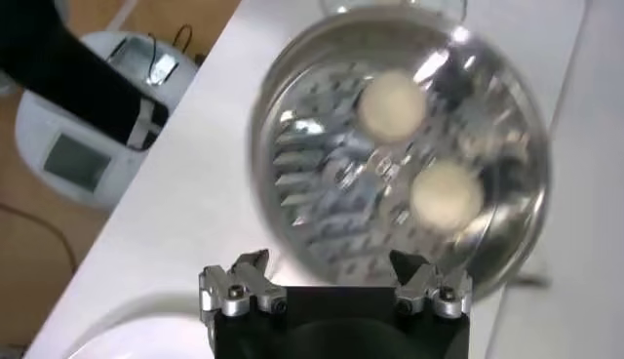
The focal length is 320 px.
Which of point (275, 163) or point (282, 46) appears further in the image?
point (282, 46)

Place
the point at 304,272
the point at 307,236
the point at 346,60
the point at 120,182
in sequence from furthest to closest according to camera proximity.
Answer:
the point at 120,182 → the point at 346,60 → the point at 307,236 → the point at 304,272

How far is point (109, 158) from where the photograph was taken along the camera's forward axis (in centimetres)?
95.2

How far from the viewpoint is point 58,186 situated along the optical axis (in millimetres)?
939

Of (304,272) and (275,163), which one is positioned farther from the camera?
(275,163)

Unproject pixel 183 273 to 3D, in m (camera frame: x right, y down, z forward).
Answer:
(-0.189, 0.133, 0.455)

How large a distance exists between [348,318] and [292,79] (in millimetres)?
283

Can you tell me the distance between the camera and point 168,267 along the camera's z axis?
0.454m

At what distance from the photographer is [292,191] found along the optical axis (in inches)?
13.84

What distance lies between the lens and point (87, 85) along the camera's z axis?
2.545ft

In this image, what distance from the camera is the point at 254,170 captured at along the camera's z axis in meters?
0.282

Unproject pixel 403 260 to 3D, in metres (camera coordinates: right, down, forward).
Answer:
(0.056, 0.051, 0.202)

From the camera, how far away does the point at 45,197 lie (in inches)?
44.98

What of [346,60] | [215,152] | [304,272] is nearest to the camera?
[304,272]

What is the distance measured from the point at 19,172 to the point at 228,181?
45.26 inches

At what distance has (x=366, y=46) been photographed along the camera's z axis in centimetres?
38.2

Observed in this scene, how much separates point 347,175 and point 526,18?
0.550 m

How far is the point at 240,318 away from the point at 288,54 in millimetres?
245

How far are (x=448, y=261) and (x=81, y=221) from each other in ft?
4.155

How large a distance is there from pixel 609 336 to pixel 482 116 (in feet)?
1.394

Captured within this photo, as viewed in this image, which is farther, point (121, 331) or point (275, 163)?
point (121, 331)

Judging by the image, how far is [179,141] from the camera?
1.607 ft

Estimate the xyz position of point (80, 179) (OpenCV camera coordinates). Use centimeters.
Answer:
(-70.7, -0.3, 95.1)
